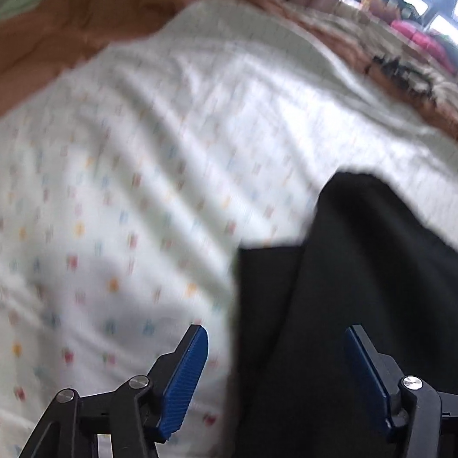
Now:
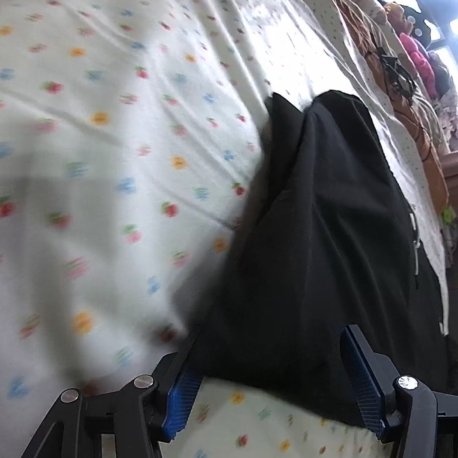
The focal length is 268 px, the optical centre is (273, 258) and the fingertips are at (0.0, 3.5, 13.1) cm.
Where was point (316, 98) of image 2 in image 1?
[320, 194]
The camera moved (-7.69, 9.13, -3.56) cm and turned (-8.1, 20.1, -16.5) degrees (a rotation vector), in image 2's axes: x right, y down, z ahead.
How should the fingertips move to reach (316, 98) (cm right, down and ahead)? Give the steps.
Match in image 1: (320, 194)
Lens distortion: too large to triangulate
Depth by eye ≈ 26.0 cm
Right of the camera ≈ 4.9 cm
Down from the camera ≈ -18.0 cm
From the fingertips = (right, down, depth) − fingertips = (4.9, -18.0, 26.0) − (0.0, 3.5, 13.1) = (4.9, -21.5, 12.9) cm
Would the fingertips close on that exact spot? no
